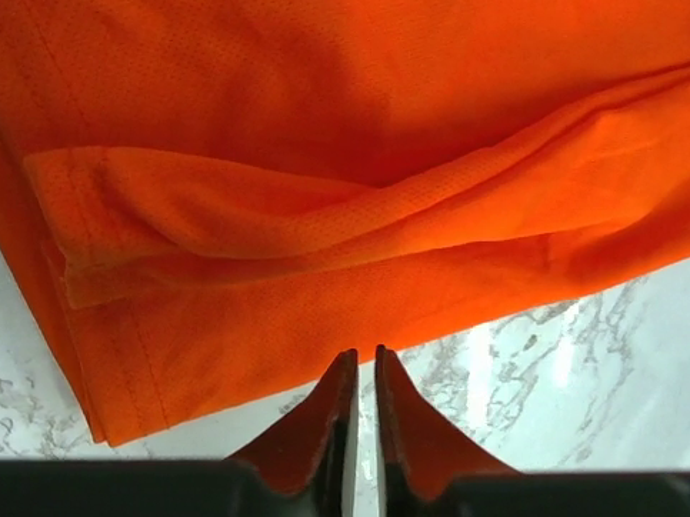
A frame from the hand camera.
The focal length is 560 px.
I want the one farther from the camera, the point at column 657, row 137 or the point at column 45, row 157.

The point at column 657, row 137

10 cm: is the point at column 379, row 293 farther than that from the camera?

Yes

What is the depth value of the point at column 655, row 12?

18.5 cm

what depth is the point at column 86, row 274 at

11.9 cm

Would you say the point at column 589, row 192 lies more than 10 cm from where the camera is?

Yes

